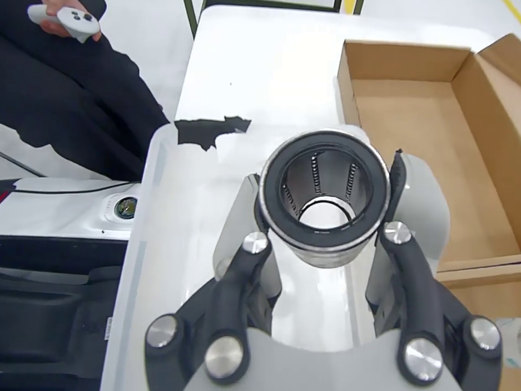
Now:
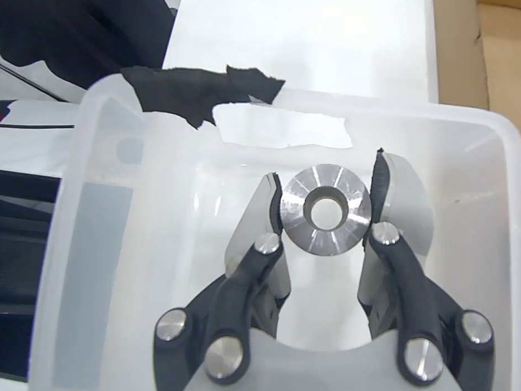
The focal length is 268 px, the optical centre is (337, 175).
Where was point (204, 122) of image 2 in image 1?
[211, 146]
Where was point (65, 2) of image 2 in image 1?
[80, 98]
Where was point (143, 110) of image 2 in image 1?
[178, 143]
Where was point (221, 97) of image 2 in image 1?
[221, 130]
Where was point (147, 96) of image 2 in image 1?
[182, 133]
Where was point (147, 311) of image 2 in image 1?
[167, 280]
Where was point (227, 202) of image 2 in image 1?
[219, 206]
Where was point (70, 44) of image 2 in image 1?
[80, 128]
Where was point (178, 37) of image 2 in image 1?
[181, 114]
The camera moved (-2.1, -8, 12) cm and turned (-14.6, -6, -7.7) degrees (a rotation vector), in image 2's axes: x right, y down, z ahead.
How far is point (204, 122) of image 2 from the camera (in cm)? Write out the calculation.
Match in image 1: (211, 146)
Lens distortion: small
With the camera's turn undone = (211, 146) rotated by (14.6, 6, 7.7) degrees = (246, 61)
Parallax in y = 61 - 122 = -61 px
Pixels from centre = 61 - 175 = -114 px
Depth = (focal length * move down - pixels from centre * move ahead) / parallax = (268 * (-8) - (-114) * 12) / (-61) = (-2144 - (-1368)) / (-61) = -776 / (-61) = 12.7 cm
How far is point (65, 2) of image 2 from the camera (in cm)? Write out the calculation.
Match in image 1: (80, 98)
Lens distortion: too large to triangulate
Depth: about 33.3 cm
